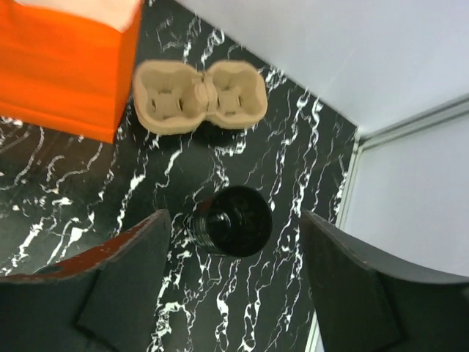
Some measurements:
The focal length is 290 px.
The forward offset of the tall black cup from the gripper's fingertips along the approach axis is 14.7 cm.
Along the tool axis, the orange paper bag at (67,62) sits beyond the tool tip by 15.4 cm.
